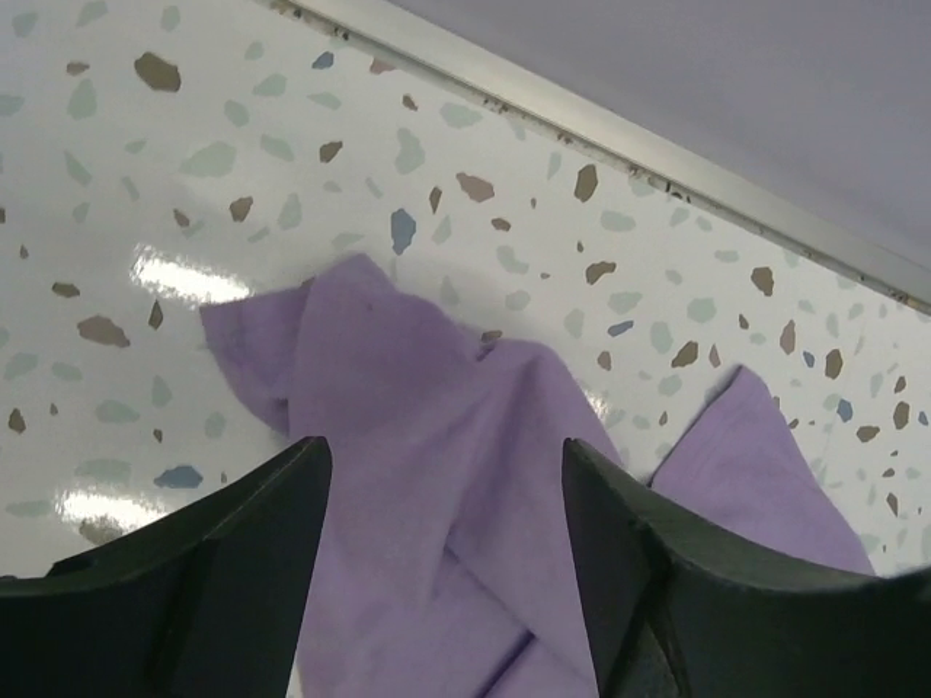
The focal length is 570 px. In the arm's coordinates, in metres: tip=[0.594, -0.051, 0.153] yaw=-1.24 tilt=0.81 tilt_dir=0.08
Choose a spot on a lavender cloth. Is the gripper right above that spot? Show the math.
Lavender cloth: at (444, 595)
Where the gripper would land: (382, 386)
Error right in the picture ≈ 0.032 m
Error up in the picture ≈ -0.111 m
Picture right, in the arm's axes = (cos(yaw), sin(yaw)) = (cos(-1.24), sin(-1.24)) = (0.325, -0.946)
Picture up, in the arm's axes = (-sin(yaw), cos(yaw)) = (0.946, 0.325)
Move = error right × picture right + error up × picture up = 0.032 × (0.325, -0.946) + (-0.111) × (0.946, 0.325) = (-0.095, -0.066) m
New position = tip + move = (0.594, -0.051) + (-0.095, -0.066) = (0.499, -0.117) m
Distance to move = √((-0.095)² + (-0.066)²) = 0.116 m
Lined up (within 0.02 m)? 0.116 ≥ 0.02, so no
